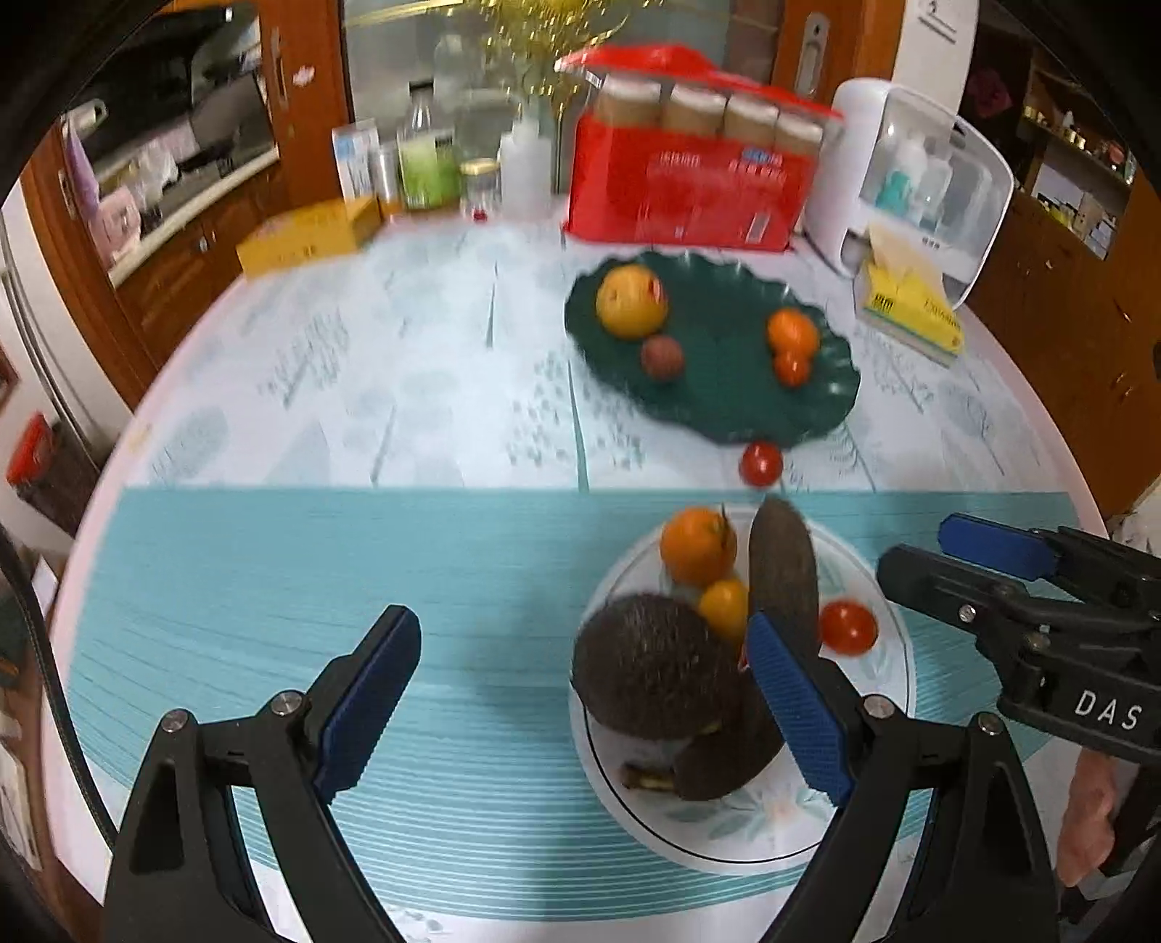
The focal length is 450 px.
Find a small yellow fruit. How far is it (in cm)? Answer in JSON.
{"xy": [630, 296], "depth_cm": 29.5}
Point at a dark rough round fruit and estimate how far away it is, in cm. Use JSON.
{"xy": [654, 672], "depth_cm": 14.7}
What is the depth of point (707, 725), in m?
0.146
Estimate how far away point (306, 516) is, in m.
0.237
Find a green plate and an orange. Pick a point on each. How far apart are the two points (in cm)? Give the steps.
Green plate: at (727, 394), depth ≈ 30.3 cm
Orange: at (699, 542), depth ≈ 20.6 cm
Difference in the image plane ≈ 10.6 cm
Depth difference = 30.3 − 20.6 = 9.7 cm
Total distance = √(difference in the image plane² + depth difference²) = √(10.6² + 9.7²) = 14.4 cm
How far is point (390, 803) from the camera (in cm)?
15.6
